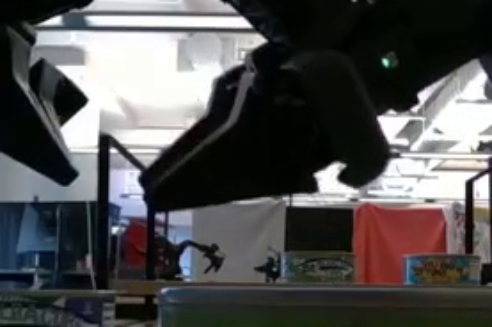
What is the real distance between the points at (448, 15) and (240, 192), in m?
0.139
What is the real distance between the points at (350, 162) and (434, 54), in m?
0.108
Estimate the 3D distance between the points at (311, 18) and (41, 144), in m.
0.149
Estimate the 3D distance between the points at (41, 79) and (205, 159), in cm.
12.5
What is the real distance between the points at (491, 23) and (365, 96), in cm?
12.5
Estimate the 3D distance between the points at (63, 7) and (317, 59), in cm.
19.9
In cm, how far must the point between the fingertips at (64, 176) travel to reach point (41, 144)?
1.9
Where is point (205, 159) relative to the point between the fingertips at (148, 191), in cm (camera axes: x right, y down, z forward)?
3.3, -1.2, -3.6
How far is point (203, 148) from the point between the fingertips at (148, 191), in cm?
5.2
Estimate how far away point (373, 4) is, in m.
0.284
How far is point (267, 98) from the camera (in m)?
0.242
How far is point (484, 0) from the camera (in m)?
0.293
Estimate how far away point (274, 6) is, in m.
0.272
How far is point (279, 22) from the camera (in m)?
0.281
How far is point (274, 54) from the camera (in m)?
0.306
